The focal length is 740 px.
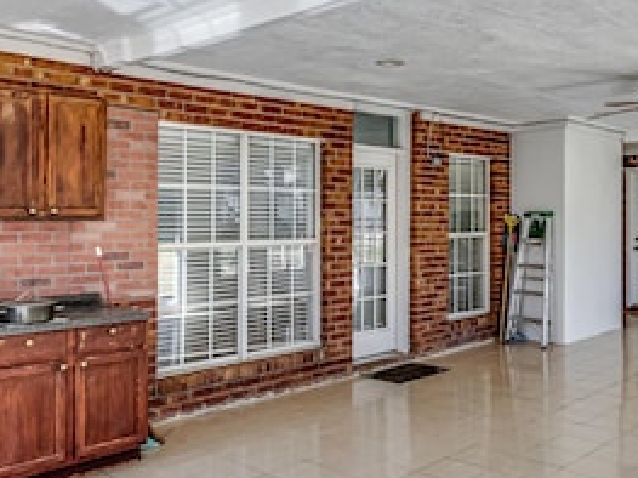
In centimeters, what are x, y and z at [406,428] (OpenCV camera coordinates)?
(62, 130, 511)

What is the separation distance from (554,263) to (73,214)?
5230 millimetres

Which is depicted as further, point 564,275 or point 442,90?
point 564,275

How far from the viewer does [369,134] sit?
6972mm

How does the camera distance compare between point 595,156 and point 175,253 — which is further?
point 595,156

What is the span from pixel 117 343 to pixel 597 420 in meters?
3.29

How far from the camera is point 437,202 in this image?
7.51 m

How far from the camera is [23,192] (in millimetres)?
4429

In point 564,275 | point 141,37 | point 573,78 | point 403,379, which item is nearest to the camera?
point 141,37

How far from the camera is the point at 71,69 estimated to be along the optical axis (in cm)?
489

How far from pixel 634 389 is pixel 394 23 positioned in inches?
152

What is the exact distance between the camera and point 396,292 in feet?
23.8

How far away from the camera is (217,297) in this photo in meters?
5.79

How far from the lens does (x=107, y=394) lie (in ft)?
14.5

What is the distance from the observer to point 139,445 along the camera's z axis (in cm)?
460

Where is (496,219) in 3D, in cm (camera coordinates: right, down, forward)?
(204, -23, 828)

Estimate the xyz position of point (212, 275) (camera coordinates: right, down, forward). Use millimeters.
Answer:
(-793, 269, 5745)

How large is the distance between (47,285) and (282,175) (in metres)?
2.12

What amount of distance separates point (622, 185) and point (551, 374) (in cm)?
347

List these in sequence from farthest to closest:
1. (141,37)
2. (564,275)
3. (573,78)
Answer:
(564,275) → (573,78) → (141,37)

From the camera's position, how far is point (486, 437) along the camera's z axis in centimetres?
486

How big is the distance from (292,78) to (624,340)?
16.3 feet
